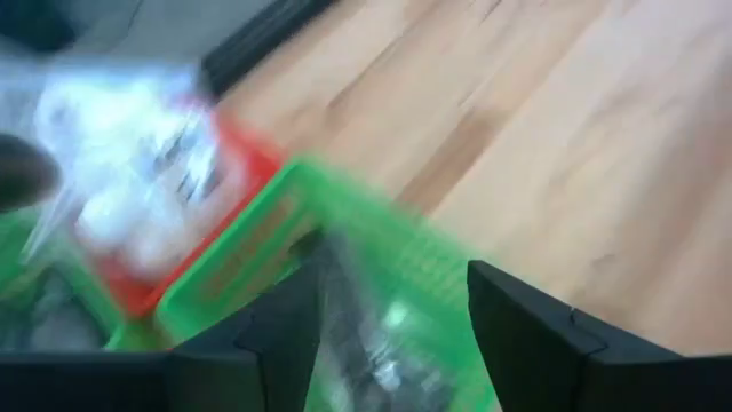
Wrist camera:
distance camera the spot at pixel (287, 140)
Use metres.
0.293 m
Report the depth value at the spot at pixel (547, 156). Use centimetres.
24.2 cm
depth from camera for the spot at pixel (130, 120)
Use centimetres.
21.5 cm
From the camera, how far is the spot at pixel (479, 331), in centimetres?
9.5 cm
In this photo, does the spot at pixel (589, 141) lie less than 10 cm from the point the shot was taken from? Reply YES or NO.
NO
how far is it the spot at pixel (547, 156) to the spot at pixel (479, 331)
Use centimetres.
18.4 cm
